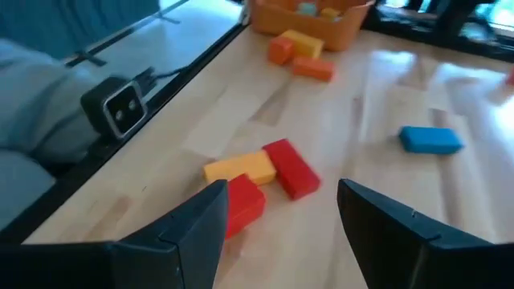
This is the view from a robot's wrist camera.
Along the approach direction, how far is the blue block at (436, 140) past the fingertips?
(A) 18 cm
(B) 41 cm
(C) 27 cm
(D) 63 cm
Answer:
(A) 18 cm
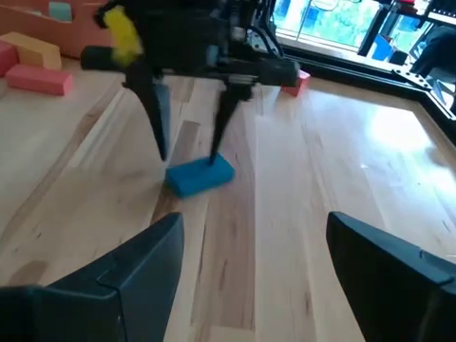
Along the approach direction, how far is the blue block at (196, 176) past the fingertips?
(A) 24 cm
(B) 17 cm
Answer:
(B) 17 cm
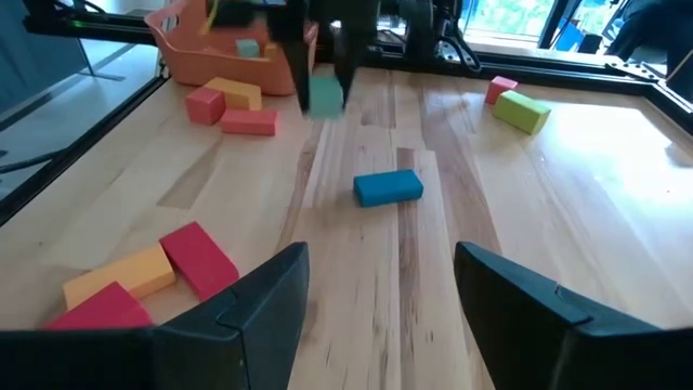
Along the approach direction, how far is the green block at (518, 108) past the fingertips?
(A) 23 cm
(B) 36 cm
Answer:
(B) 36 cm
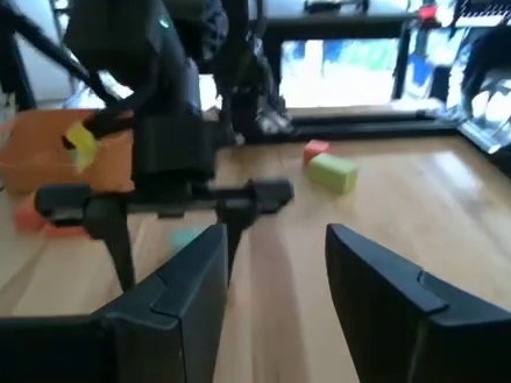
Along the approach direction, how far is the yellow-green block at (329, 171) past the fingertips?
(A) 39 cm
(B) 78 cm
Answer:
(A) 39 cm
